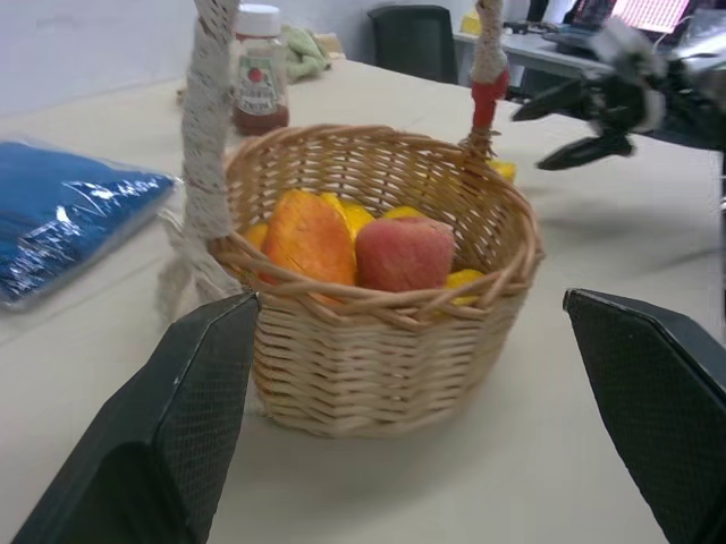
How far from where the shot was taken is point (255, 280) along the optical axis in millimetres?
183

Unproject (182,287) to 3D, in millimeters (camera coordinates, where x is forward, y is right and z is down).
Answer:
(198, -80, 6)

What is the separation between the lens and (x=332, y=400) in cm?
22.0

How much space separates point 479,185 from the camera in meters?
0.30

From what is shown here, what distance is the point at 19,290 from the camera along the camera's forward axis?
0.29 metres

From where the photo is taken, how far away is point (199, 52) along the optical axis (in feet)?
0.48

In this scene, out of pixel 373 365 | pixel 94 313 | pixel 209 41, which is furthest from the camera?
pixel 94 313

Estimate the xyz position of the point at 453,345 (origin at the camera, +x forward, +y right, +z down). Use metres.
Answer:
(0.201, 0.041, 0.032)

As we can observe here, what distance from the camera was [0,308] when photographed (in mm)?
303

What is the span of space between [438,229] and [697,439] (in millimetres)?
195

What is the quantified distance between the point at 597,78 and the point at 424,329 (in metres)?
0.35

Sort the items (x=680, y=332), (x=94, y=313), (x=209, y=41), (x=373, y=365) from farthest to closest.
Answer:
(x=94, y=313) → (x=373, y=365) → (x=209, y=41) → (x=680, y=332)

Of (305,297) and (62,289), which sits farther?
(62,289)

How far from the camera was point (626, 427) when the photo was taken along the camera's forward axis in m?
0.08

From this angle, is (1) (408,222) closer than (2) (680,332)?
No

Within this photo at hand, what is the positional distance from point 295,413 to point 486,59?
0.22 meters

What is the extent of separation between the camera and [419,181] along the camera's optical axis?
341 millimetres

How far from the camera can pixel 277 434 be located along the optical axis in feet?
0.79

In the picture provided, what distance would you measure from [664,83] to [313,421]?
40.5 cm

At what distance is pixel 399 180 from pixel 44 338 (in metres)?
0.27

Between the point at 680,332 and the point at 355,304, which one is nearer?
the point at 680,332

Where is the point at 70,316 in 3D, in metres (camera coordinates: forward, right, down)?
(0.301, -0.199, 0.029)

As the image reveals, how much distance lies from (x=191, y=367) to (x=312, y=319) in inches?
4.85
